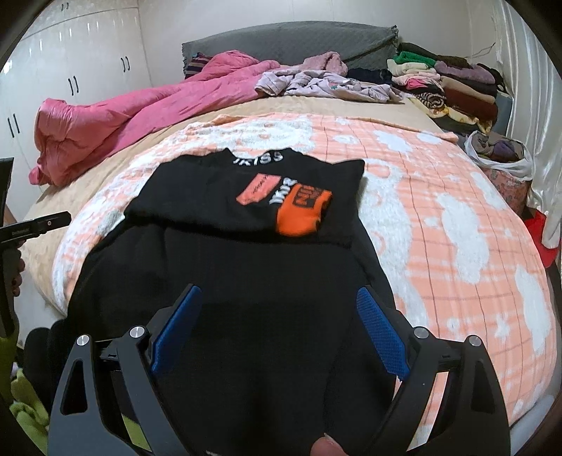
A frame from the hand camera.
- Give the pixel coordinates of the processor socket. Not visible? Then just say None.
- None
- Find a pink quilt and give the pixel. Not visible? Then just say None.
- [132, 115]
- how far away is the peach-and-white blanket at [439, 217] from the camera in this shot
Use centimetres. No need to be exact. Don't use digits. Not visible? Then just say None.
- twenty-five centimetres
